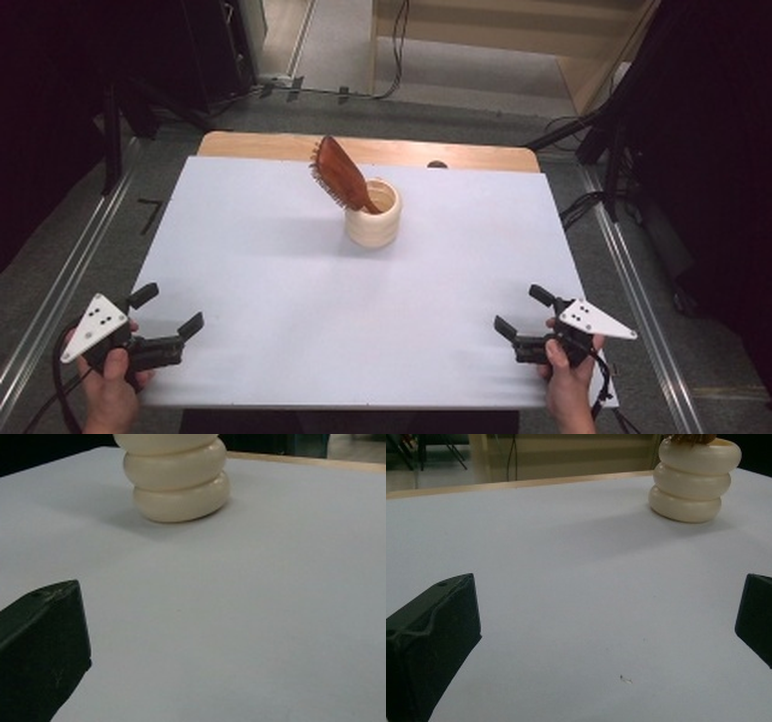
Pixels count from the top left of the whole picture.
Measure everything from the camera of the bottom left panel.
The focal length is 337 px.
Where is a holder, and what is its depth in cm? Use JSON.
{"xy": [173, 465], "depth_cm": 29.8}
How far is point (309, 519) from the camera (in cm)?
31.1
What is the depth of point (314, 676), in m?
0.167
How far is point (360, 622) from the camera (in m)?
0.194
